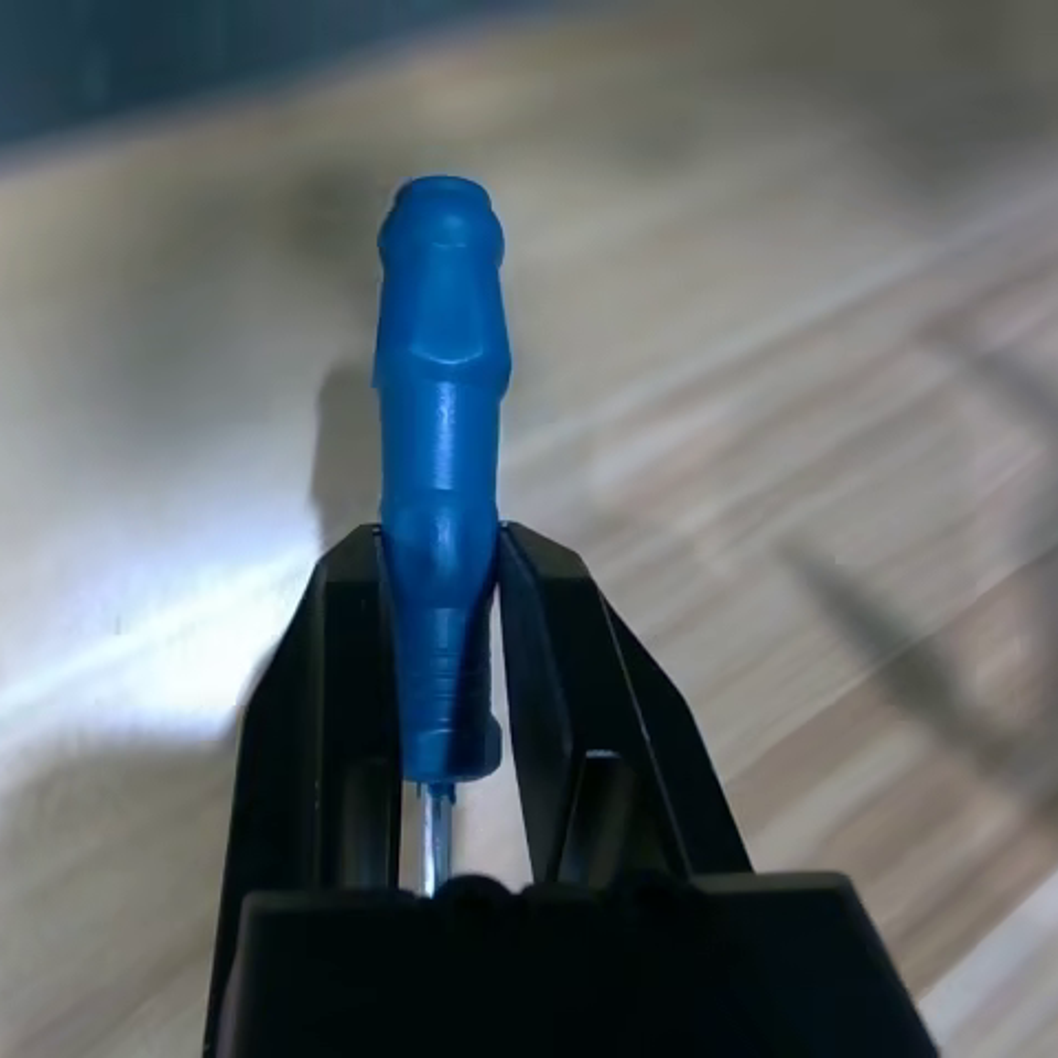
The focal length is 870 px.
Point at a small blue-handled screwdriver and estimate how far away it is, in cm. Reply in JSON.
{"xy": [444, 342], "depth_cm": 12.4}
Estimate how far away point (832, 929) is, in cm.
6.3
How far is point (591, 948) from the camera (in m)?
0.061
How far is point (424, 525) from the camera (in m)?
0.124
